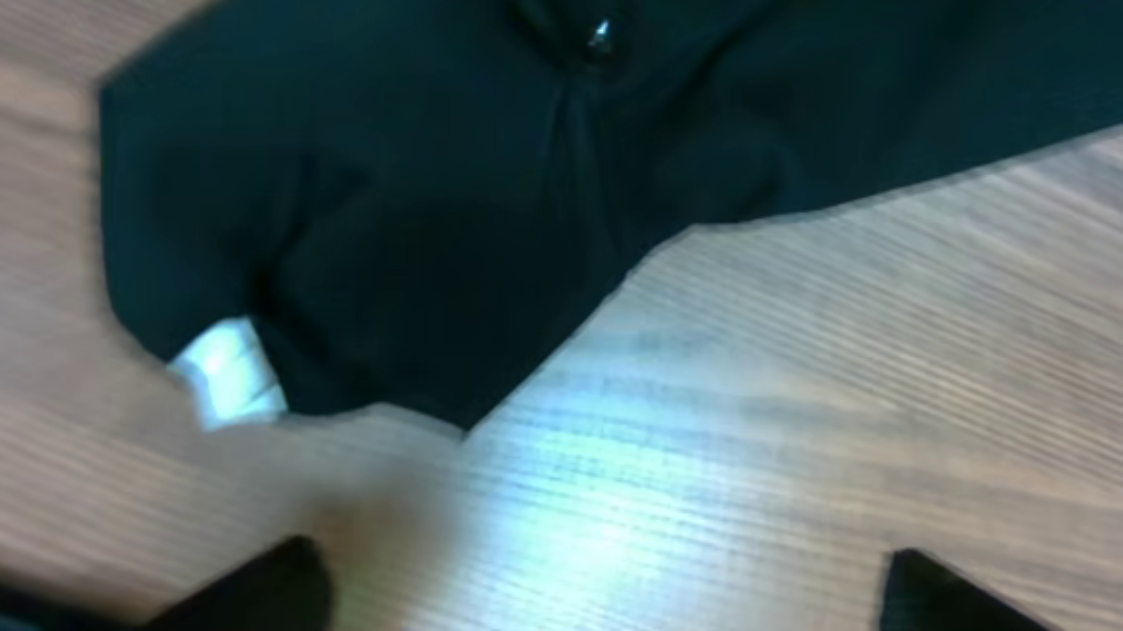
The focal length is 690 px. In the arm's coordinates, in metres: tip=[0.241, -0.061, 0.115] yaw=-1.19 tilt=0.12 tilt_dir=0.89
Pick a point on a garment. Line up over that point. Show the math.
Garment: at (415, 139)
Spot straight below the gripper: (629, 305)
Error right in the picture ≈ -0.061 m
Error up in the picture ≈ 0.050 m
Picture right, in the arm's axes = (cos(yaw), sin(yaw)) = (cos(-1.19), sin(-1.19)) = (0.372, -0.928)
Picture up, in the arm's axes = (-sin(yaw), cos(yaw)) = (0.928, 0.372)
Move = error right × picture right + error up × picture up = -0.061 × (0.372, -0.928) + 0.050 × (0.928, 0.372) = (0.024, 0.075) m
Target = tip + move = (0.241, -0.061) + (0.024, 0.075) = (0.265, 0.014) m
Distance to move = √(0.024² + 0.075²) = 0.079 m
Lined up already (within 0.02 m)? 0.079 ≥ 0.02, so no
